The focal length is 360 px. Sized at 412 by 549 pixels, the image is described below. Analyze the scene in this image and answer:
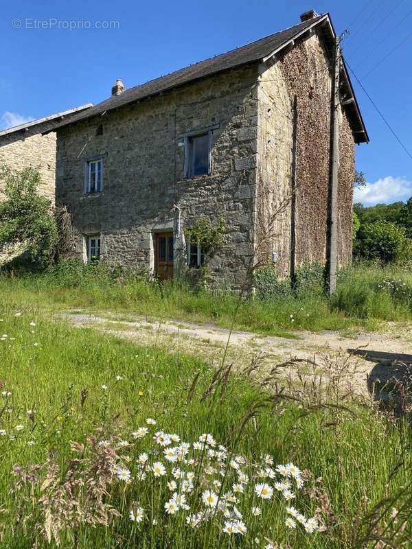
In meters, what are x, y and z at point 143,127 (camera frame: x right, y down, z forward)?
(-2.14, -5.02, 12.27)

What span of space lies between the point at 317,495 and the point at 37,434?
1516mm

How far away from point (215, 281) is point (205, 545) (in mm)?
9080

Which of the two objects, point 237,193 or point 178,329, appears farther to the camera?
point 237,193

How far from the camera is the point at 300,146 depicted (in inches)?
452

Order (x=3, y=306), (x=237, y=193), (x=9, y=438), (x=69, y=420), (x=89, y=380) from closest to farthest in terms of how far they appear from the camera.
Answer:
1. (x=9, y=438)
2. (x=69, y=420)
3. (x=89, y=380)
4. (x=3, y=306)
5. (x=237, y=193)

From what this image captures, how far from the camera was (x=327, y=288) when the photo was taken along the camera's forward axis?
11.6 m

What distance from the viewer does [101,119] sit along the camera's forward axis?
44.5 ft

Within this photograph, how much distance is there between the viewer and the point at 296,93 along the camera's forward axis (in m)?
11.4

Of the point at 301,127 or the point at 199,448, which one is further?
the point at 301,127

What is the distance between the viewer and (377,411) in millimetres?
2039

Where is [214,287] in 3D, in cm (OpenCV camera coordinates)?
(24, 36, 1017)

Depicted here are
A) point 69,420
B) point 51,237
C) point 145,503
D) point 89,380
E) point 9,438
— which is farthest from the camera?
point 51,237

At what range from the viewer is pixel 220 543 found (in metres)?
1.20

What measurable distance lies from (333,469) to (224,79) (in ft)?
35.1

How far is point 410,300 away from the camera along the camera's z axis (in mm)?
8859

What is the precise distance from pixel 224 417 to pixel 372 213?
4631 cm

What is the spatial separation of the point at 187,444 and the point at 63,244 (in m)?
14.0

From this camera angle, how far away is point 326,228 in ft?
41.6

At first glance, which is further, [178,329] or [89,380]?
[178,329]

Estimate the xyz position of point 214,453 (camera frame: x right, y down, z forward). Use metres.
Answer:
(0.04, 0.73, 1.47)

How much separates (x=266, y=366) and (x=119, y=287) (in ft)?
25.1

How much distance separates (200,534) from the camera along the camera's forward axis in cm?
116
